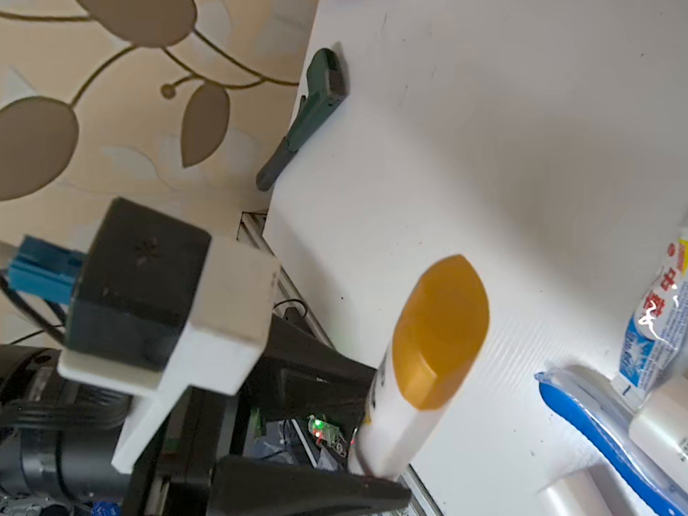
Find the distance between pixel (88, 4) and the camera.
The distance from the camera to pixel (88, 4) is 54 cm.

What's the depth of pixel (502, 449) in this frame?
Relative to the camera, pixel (502, 449) sits at a depth of 31 cm.

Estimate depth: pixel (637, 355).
The camera sees pixel (637, 355) at a depth of 24 cm.

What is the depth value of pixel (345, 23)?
From the lens, pixel (345, 23) is about 50 cm away.

